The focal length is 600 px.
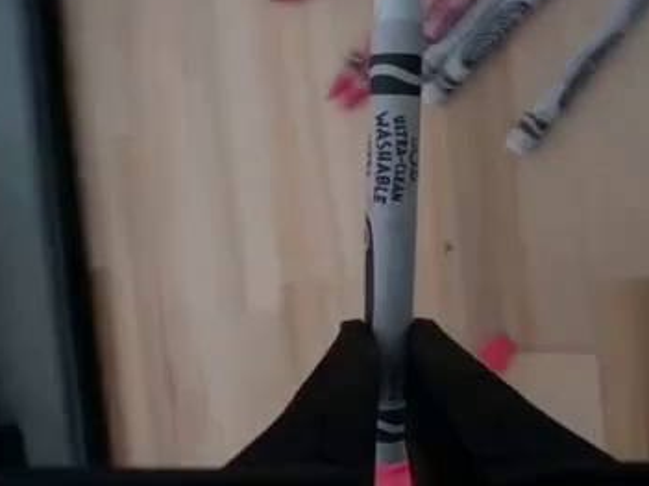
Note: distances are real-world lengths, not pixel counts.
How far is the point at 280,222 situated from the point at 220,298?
0.057 m

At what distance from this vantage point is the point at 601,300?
0.647 feet

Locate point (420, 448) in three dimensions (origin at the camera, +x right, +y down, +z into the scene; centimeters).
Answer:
(1.3, 2.9, 8.3)

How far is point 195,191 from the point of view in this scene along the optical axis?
1.028 feet

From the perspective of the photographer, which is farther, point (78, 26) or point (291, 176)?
point (78, 26)

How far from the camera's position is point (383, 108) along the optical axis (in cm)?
9.9

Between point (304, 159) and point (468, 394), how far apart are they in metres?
0.203

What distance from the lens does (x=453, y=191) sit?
0.743 ft

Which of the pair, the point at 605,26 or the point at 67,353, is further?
the point at 67,353

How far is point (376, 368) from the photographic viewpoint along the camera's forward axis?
8.6cm

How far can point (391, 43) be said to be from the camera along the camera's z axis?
0.098 metres

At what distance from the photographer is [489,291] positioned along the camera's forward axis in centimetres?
22.0

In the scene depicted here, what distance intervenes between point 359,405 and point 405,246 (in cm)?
3.5

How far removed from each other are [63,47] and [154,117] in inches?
3.95

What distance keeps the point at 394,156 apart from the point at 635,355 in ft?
0.455

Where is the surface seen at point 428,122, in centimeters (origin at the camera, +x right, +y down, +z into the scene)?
(4.0, -4.6, 23.1)

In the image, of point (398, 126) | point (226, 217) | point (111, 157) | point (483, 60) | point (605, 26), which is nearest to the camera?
point (398, 126)

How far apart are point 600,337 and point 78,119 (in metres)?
0.318

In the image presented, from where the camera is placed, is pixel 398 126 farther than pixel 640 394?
No

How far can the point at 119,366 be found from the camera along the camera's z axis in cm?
36.3

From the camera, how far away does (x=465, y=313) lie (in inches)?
8.92

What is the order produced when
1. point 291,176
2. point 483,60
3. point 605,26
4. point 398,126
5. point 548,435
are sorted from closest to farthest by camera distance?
point 548,435, point 398,126, point 605,26, point 483,60, point 291,176

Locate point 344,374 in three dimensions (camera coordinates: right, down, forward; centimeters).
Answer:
(0.3, 1.8, 8.1)
